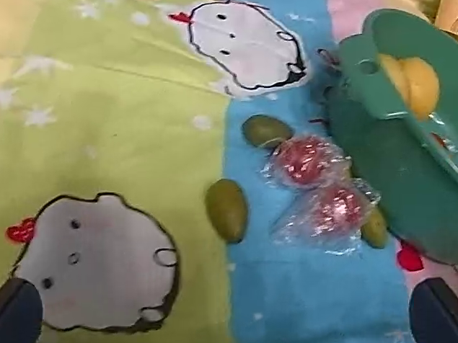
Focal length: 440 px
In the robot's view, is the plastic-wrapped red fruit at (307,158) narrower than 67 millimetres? Yes
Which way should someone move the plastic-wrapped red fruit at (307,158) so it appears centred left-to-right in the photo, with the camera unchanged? Left
